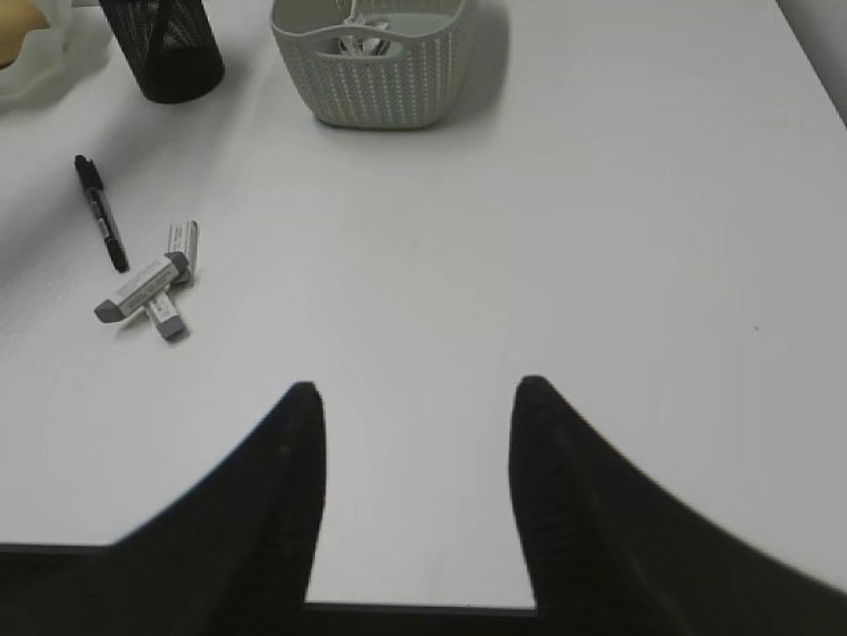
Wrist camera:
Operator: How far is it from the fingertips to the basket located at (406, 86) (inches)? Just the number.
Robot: 16.2
